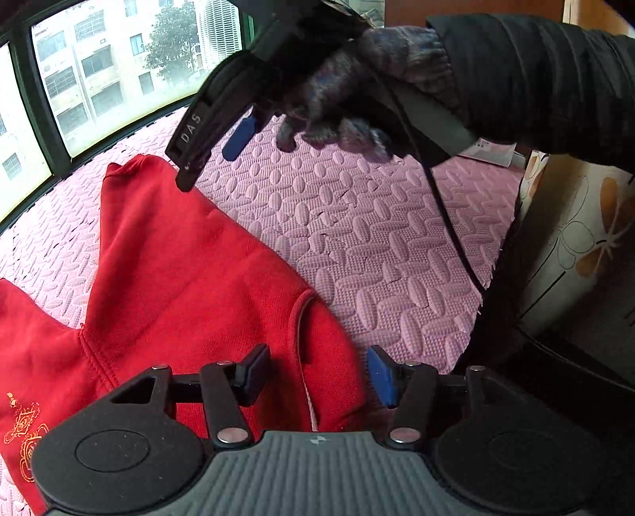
By my estimate, the trousers at (179, 278) are 223 mm from the camera.
As the crow flies, the trousers at (179, 278) to the spot at (160, 145) is 379 mm.
From the lens, the spot at (188, 481) is about 44 mm away.
Measured point to point, the spot at (295, 159) and the spot at (404, 119) are 232 mm apart.
From the viewpoint of this photo, the spot at (295, 159) is 355 mm away.
In camera coordinates, the spot at (401, 270) has a depth of 231 mm.
